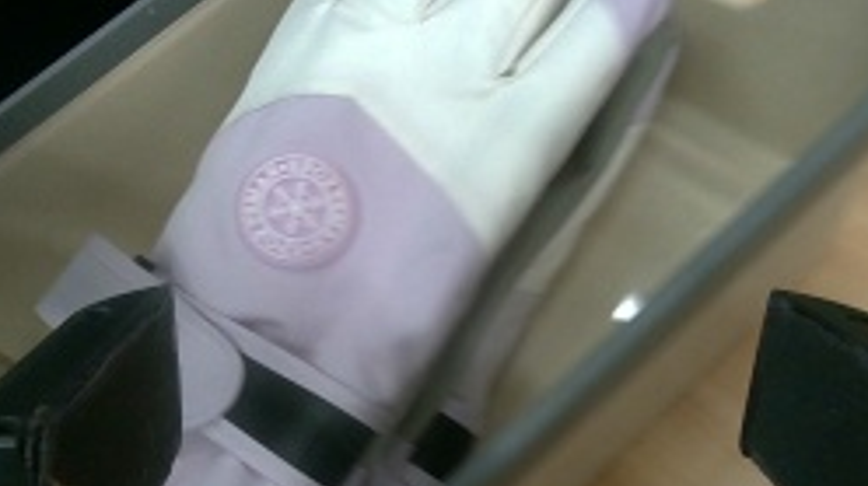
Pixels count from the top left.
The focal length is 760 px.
Q: How wide does the hand have to open to take the round snowflake emblem @ (299, 211)? Answer in a sentence.
A: The physical width of the round snowflake emblem @ (299, 211) comes out to 29 mm.
Q: What is the depth value of the round snowflake emblem @ (299, 211)? Answer in a sentence.
A: The distance between the lens and the round snowflake emblem @ (299, 211) is 190 mm.
Q: How far from the camera would you say the white-and-lilac glove @ (463, 29) is? Answer in a sentence.
A: As far as I can tell, the white-and-lilac glove @ (463, 29) is 196 mm from the camera.
